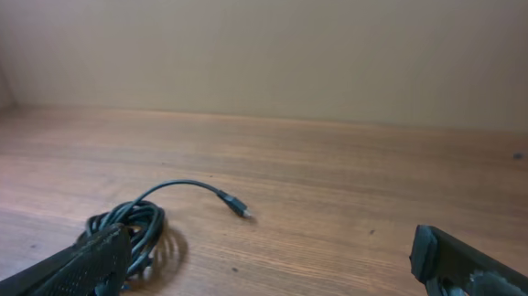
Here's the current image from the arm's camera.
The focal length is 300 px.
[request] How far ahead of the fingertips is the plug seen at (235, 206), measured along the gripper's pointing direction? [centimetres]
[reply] 22.7 cm from the fingertips.
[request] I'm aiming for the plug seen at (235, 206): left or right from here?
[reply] The answer is left.
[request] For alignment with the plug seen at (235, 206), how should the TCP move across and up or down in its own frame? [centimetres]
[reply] Move the gripper 5.2 cm left and 16.9 cm down.
